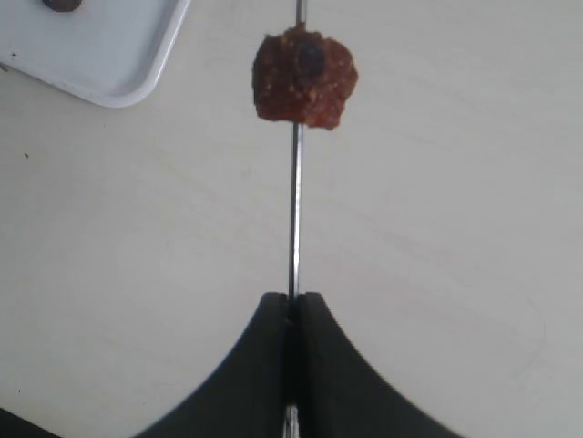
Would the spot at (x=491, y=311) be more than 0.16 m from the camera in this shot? Yes
